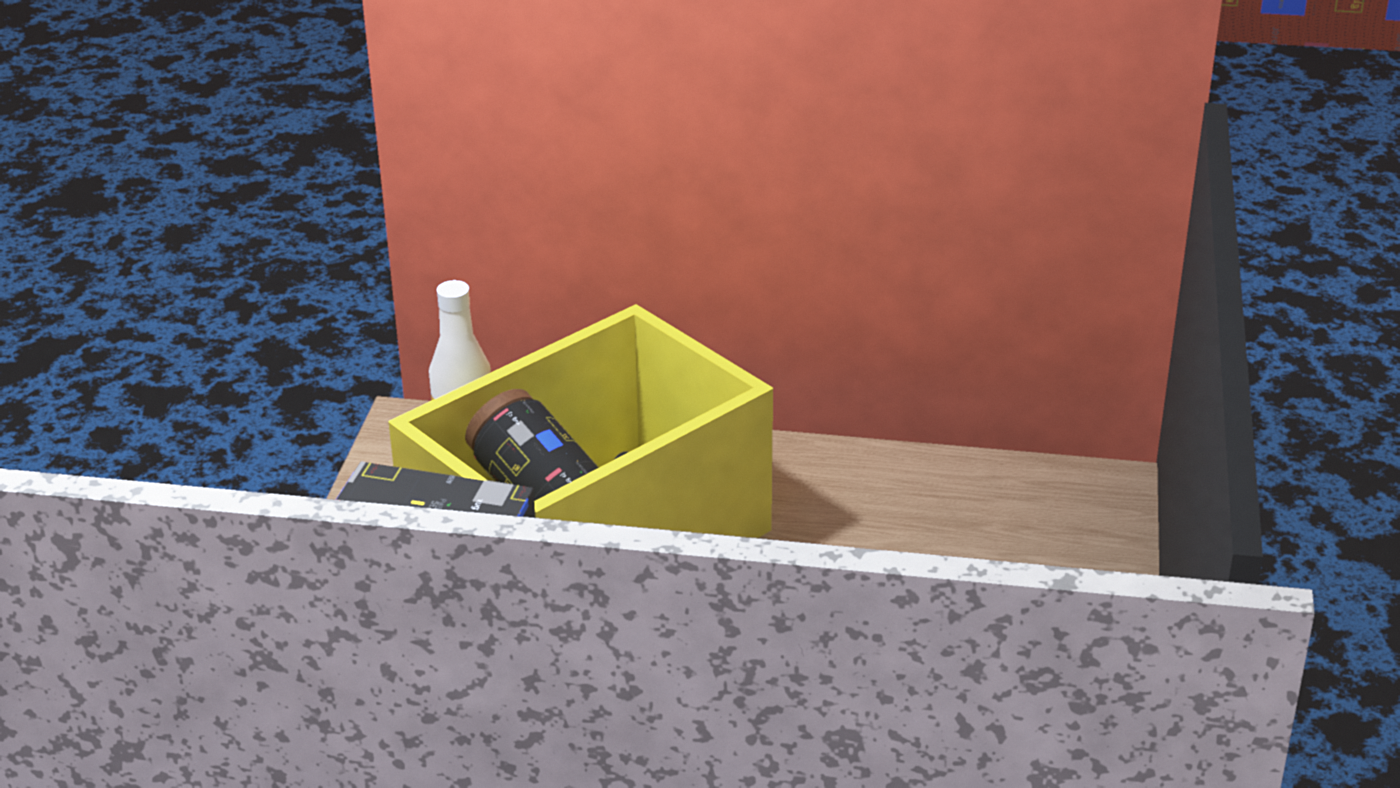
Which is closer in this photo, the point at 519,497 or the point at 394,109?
the point at 519,497

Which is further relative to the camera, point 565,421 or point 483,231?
point 483,231

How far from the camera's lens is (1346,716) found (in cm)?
305.9

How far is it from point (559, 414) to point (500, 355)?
30.9cm

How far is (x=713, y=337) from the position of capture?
2.404 meters

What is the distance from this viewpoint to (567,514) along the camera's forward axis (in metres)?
1.952

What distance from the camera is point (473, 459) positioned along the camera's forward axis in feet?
6.945

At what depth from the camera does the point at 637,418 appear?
2256mm

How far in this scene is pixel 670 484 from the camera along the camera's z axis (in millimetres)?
2033

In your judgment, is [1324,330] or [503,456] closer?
[503,456]

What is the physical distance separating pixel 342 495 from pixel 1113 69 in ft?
2.823

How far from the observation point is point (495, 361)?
8.101ft

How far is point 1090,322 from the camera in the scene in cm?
231.8

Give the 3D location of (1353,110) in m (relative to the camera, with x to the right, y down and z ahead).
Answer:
(1.351, -0.586, 4.552)

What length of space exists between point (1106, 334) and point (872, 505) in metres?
0.332

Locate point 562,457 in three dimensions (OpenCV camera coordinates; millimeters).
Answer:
(-125, 58, 1995)

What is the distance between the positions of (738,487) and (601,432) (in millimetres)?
190

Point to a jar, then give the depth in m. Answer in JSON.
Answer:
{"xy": [525, 444], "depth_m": 2.001}
